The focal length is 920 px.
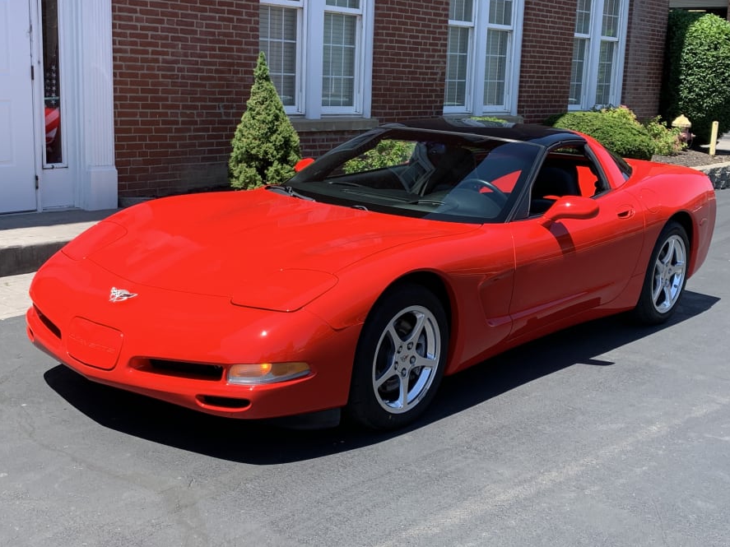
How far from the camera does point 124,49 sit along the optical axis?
8.84m

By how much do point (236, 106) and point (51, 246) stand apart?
3.44m

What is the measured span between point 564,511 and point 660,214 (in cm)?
305

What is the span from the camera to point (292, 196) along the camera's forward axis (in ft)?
17.9

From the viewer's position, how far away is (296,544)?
10.7ft

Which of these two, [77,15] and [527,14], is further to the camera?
[527,14]

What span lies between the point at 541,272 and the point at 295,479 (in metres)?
1.94

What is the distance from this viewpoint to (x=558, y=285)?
5.16 meters

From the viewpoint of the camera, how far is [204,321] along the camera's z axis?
3.81 metres

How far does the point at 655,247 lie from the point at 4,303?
439 centimetres

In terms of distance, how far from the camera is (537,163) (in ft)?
17.6

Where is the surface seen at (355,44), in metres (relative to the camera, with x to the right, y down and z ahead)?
(-0.12, -2.86, 11.53)

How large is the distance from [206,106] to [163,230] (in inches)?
209

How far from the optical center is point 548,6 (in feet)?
48.9

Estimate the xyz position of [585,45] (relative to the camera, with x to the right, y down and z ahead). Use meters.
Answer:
(3.95, -4.08, 16.51)

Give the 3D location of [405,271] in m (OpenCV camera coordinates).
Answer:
(0.18, -0.01, 4.19)

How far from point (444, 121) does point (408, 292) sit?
216 centimetres

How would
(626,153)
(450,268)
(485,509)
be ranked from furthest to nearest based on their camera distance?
(626,153), (450,268), (485,509)

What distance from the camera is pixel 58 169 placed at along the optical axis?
873cm

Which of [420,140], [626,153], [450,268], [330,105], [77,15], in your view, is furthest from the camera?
[626,153]

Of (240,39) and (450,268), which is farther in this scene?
(240,39)

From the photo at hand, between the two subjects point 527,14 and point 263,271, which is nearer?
point 263,271

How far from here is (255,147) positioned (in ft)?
30.1
